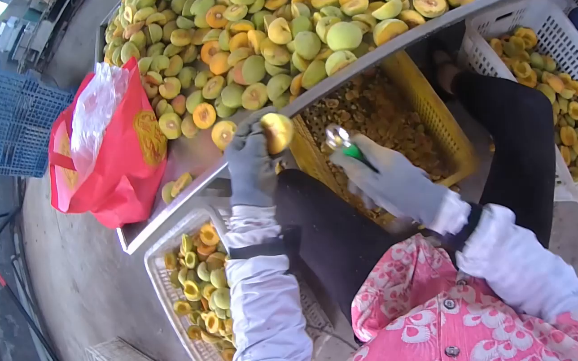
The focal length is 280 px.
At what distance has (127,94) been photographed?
1.481 feet

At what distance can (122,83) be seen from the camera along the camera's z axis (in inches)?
19.33

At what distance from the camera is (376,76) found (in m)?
0.865

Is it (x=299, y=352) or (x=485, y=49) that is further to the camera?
(x=485, y=49)

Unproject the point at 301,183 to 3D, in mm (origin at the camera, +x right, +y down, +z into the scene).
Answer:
(23, 5, 523)

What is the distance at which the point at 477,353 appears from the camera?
0.168 meters

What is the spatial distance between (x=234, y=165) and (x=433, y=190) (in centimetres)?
26.1

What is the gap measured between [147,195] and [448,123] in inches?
28.41

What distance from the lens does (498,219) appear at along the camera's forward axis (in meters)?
0.238

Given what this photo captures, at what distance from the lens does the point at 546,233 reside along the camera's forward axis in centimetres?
33.7

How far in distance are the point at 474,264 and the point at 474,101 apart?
532 millimetres

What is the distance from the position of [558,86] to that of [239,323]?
0.900 meters

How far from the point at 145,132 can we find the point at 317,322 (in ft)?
2.352

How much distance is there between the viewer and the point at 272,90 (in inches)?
19.31

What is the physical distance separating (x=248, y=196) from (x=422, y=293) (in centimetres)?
29.6

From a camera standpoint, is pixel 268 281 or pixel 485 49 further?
pixel 485 49

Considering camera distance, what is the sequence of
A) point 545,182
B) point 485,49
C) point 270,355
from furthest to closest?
1. point 485,49
2. point 545,182
3. point 270,355

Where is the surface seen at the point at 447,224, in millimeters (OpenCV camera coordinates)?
(173, 47, 265)

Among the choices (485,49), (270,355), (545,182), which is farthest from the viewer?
(485,49)

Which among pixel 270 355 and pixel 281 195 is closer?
pixel 270 355

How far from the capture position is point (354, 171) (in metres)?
0.332

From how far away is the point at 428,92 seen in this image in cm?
54.9

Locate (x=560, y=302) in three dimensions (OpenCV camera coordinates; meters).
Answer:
(0.276, 0.125, 0.159)
